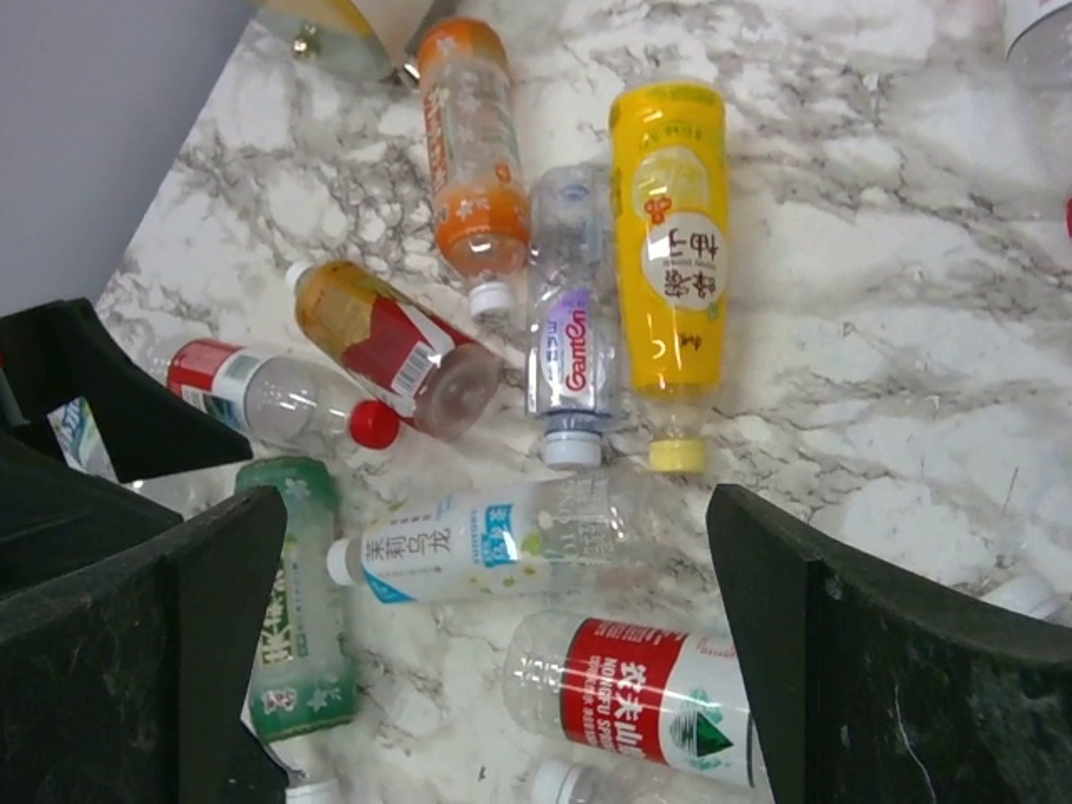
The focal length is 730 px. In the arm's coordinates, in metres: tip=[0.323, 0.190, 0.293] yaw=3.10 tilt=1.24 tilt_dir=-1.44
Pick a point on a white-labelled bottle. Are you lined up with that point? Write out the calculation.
White-labelled bottle: pixel (561, 535)
Spot straight below the gripper: (743, 585)
Gap right in the image ≈ -0.077 m
Gap up in the image ≈ 0.025 m
Image right, in the arm's axes = (cos(yaw), sin(yaw)) = (cos(3.10), sin(3.10)) = (-0.999, 0.042)
Image up, in the arm's axes = (-sin(yaw), cos(yaw)) = (-0.042, -0.999)
Move = gap right × image right + gap up × image up = -0.077 × (-0.999, 0.042) + 0.025 × (-0.042, -0.999) = (0.076, -0.028) m
New position = tip + move = (0.323, 0.190) + (0.076, -0.028) = (0.399, 0.162) m
Distance to move = √(0.076² + (-0.028)²) = 0.081 m
Lined up (within 0.02 m)? 0.081 ≥ 0.02, so no
